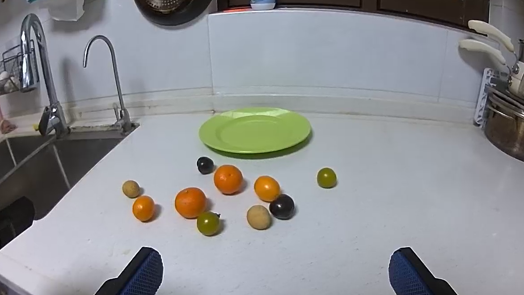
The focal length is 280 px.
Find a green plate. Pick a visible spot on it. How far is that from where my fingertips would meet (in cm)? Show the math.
Where the fingertips would meet: pixel (277, 243), depth ≈ 12.9 cm
Green plate: pixel (250, 130), depth ≈ 55.9 cm
Forward = object depth - fingertip depth = 55.9 - 12.9 = 43.0 cm
Right of the fingertips ≈ -5.2 cm
Down from the fingertips ≈ -11.0 cm
Distance = √(forward² + right² + down²) = √(43.0² + (-5.2)² + (-11.0)²) = 44.7 cm
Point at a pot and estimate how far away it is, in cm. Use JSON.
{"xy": [509, 132], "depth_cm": 45.5}
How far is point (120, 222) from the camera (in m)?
0.326
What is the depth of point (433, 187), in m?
0.384
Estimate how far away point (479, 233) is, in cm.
28.9
